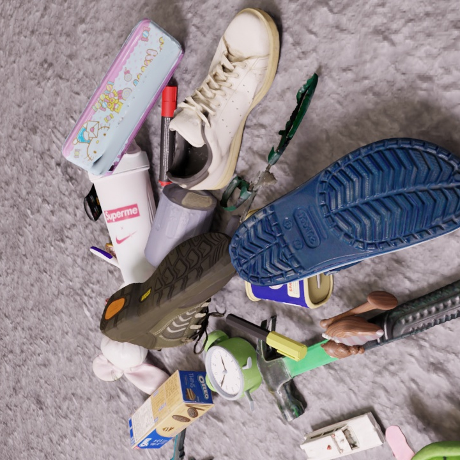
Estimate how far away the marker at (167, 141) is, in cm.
85.7
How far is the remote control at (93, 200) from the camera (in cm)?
94.3
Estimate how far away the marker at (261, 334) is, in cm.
74.3
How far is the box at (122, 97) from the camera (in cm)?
79.7
